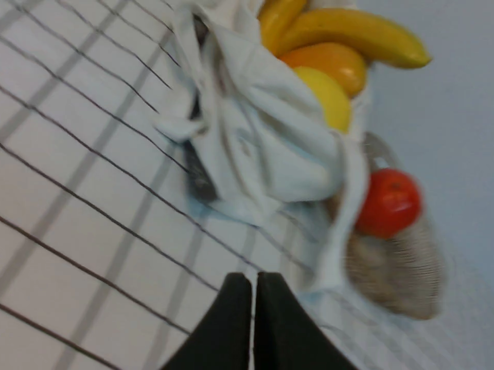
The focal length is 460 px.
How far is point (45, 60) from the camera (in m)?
0.295
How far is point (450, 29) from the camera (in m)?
0.538
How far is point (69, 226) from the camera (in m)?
0.253
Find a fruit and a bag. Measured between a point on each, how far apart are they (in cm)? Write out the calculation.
Fruit: pixel (332, 97), depth ≈ 39.7 cm
Bag: pixel (264, 138), depth ≈ 37.5 cm
Gap in the image plane ≈ 6.9 cm
Depth gap = 39.7 − 37.5 = 2.2 cm
Distance = √(gap in the image plane² + depth gap²) = √(6.9² + 2.2²) = 7.2 cm
